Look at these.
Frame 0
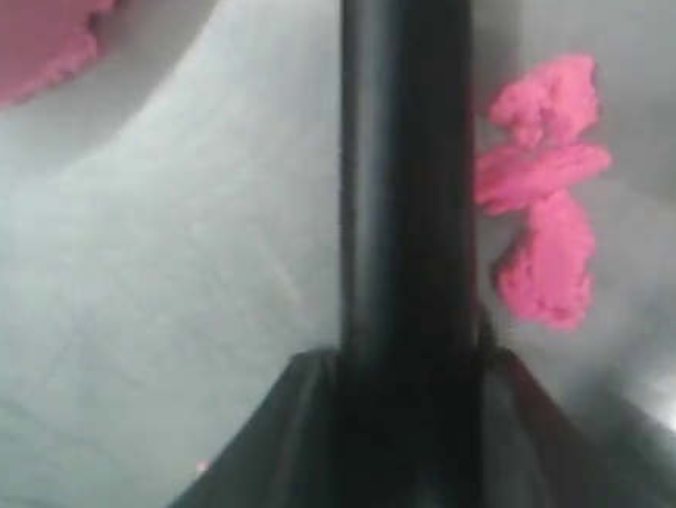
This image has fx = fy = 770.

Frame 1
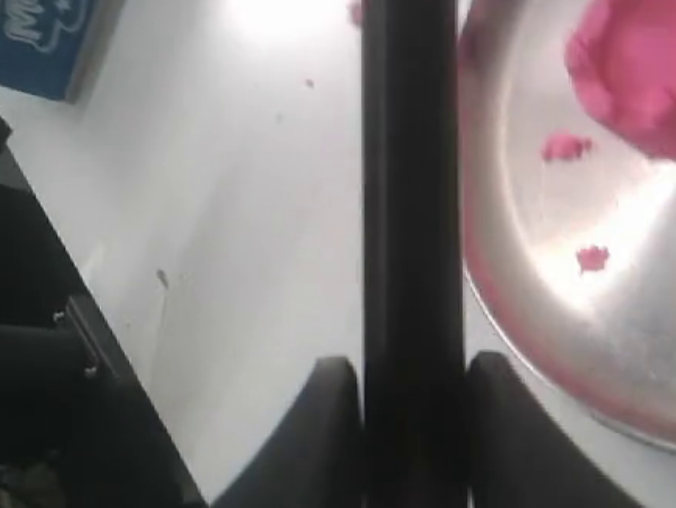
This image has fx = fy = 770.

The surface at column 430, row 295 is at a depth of 10.9 cm.
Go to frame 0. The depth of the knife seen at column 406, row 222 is 10.2 cm.
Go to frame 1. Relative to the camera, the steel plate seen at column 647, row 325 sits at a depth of 28.5 cm.
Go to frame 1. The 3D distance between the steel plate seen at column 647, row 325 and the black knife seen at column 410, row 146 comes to 20.8 cm.
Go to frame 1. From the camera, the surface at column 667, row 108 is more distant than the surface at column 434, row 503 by 14.4 cm.
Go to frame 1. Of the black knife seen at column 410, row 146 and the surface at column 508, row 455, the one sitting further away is the black knife seen at column 410, row 146.
